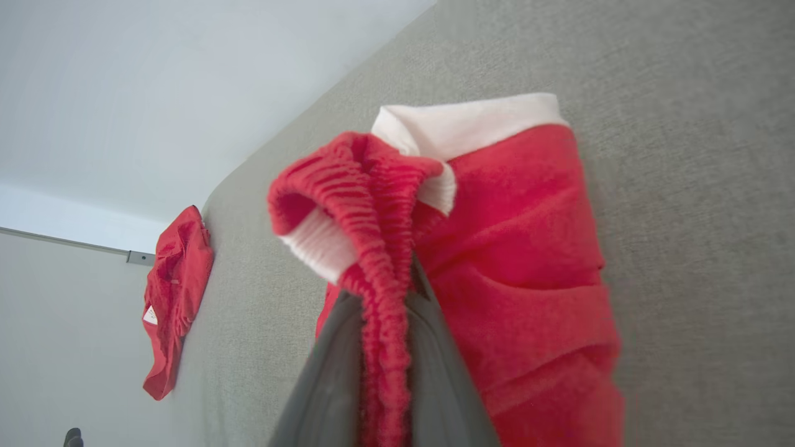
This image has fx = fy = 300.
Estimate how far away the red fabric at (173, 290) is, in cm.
50.4
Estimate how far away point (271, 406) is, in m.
0.283
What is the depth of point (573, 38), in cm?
16.8
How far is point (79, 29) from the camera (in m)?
0.431
